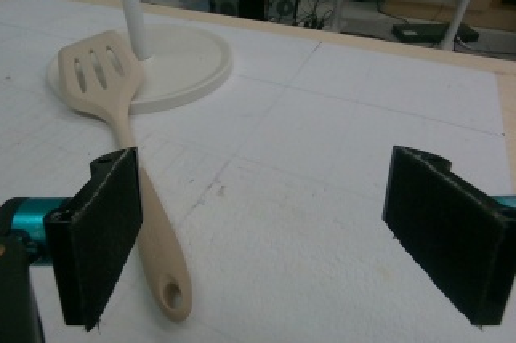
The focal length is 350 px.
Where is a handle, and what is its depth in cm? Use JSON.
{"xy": [164, 266], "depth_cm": 18.9}
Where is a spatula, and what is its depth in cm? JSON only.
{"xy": [98, 64], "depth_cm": 34.9}
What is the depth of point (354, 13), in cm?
239.6
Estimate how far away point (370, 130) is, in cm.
30.4
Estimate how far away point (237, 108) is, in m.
0.34
